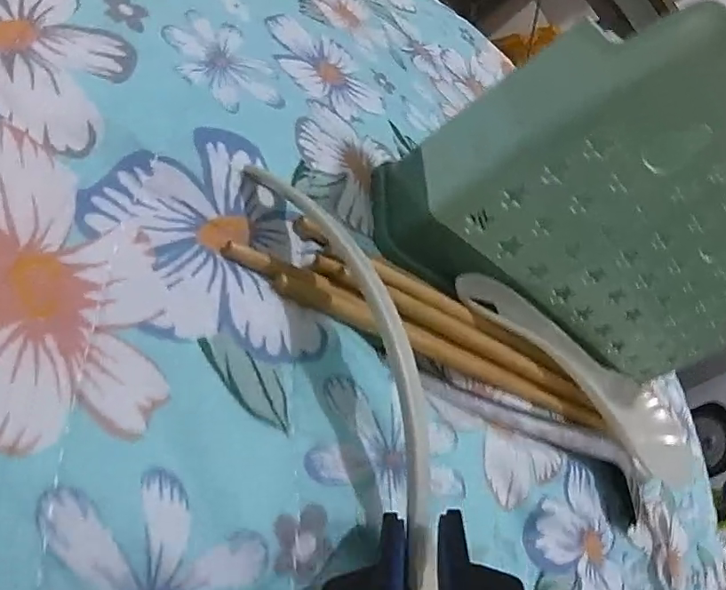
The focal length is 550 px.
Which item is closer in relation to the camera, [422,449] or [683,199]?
[422,449]

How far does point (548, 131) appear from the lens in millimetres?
160

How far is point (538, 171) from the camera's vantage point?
0.171 meters

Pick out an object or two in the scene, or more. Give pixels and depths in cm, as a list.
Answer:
- green perforated holder [600,203]: 17.9 cm
- long cream spoon [395,335]: 13.9 cm

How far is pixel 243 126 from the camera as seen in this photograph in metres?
0.169

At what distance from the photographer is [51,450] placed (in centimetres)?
8.0

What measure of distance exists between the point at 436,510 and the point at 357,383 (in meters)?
0.041

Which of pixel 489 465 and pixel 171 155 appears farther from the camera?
pixel 489 465

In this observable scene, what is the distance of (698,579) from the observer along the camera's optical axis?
0.276 meters

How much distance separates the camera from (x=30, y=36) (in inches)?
4.46

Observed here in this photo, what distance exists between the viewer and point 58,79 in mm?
117

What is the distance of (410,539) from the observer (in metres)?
0.116

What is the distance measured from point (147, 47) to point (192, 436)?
12.2 centimetres

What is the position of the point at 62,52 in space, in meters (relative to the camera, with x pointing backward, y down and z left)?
(-0.121, -0.069, 0.080)

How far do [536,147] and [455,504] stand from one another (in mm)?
112

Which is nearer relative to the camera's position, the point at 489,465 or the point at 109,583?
the point at 109,583

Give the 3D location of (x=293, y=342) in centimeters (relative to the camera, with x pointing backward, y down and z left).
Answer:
(-13.8, 1.2, 1.8)

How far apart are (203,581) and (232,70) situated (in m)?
0.163
